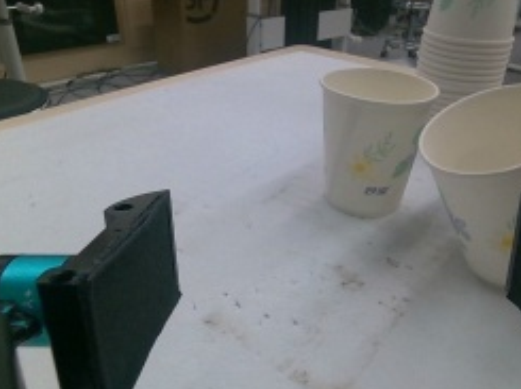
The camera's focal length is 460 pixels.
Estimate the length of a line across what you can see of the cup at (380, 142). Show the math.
Real size ~ 10.0 cm
Endpoints: (380, 69), (380, 215)
Size in pixels = 215 - 69 = 146 px
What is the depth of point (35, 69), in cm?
226.7
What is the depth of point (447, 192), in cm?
22.0
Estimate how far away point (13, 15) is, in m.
2.105
